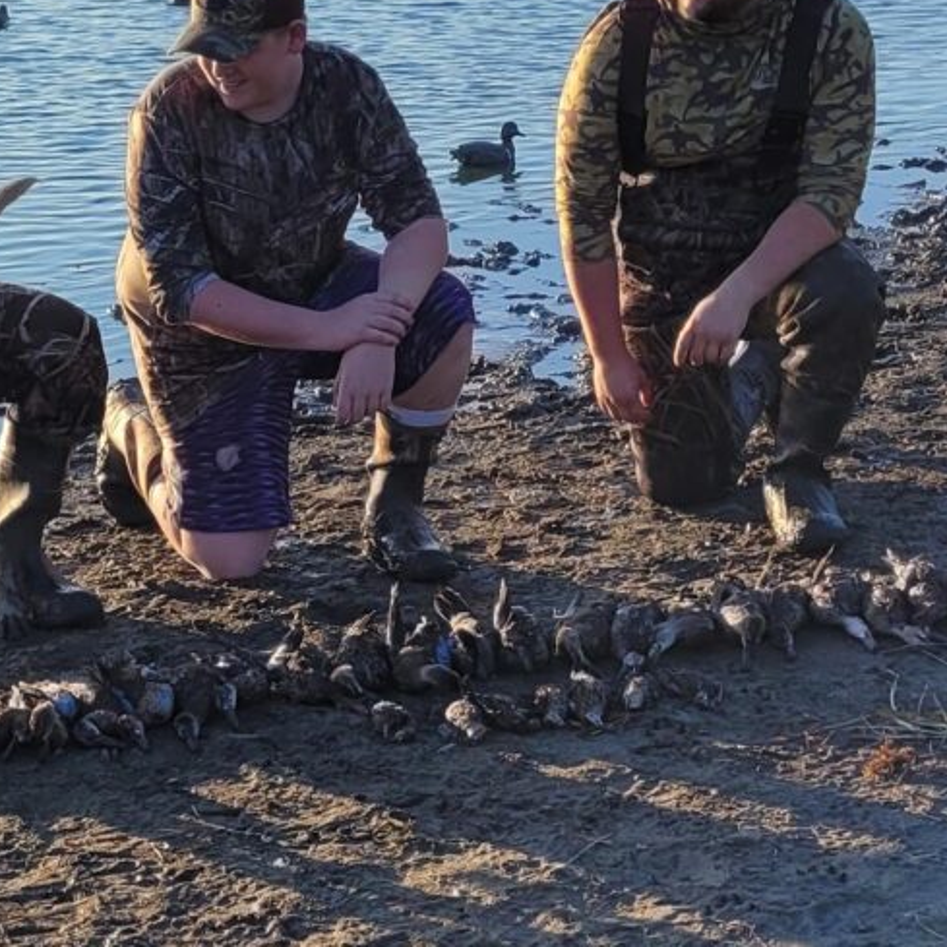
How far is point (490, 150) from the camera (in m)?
11.35
